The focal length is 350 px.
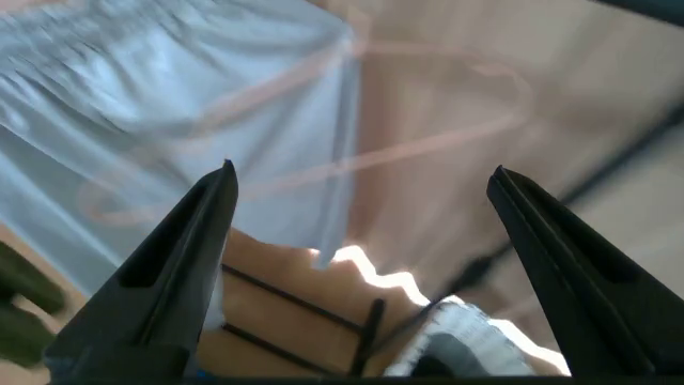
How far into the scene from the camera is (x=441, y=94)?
57.2 centimetres

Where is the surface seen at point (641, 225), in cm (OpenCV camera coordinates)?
(59.5, 6.1, 67.4)

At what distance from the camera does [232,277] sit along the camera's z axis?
1.05m

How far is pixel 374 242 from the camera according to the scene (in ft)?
3.62

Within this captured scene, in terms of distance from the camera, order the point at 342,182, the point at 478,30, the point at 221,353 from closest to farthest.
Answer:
the point at 478,30 → the point at 342,182 → the point at 221,353

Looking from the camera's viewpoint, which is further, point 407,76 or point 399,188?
point 399,188

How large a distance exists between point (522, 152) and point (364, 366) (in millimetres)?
721

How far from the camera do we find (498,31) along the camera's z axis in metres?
0.46

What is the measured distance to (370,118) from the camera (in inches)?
26.47

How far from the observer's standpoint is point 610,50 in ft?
1.43

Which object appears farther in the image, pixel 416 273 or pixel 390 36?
pixel 416 273

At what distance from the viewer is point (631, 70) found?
0.45m

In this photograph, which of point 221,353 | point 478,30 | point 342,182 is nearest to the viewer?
point 478,30

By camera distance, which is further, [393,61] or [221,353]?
[221,353]

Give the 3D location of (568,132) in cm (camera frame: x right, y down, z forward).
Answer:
(36.9, -10.0, 55.5)

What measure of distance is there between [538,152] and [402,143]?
243 millimetres

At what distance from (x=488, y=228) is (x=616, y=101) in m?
0.41

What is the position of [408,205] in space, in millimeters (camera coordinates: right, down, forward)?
(175, 30, 875)

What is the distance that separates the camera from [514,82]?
51.5cm

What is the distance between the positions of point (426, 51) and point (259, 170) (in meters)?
0.31

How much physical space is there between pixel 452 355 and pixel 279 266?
545 mm

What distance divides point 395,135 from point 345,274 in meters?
0.56

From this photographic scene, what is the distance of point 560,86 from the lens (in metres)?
0.49
